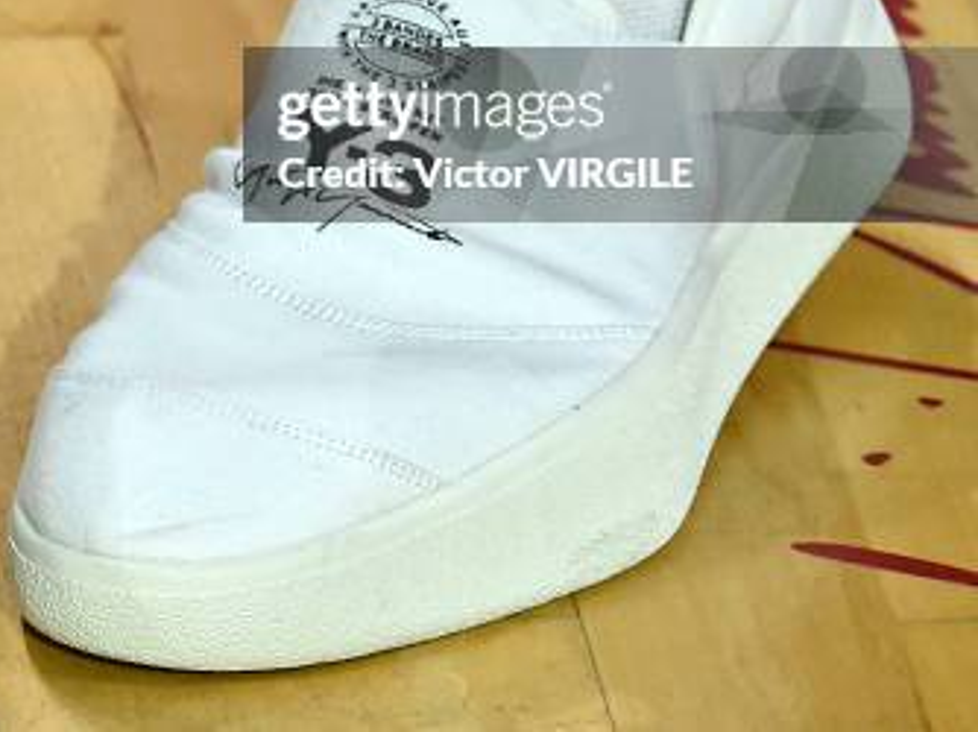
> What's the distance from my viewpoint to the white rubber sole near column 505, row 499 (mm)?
1117 mm
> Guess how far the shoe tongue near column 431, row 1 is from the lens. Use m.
1.159 m
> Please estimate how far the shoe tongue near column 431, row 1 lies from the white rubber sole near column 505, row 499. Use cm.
12.6 cm
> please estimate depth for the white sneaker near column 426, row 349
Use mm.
1126 mm
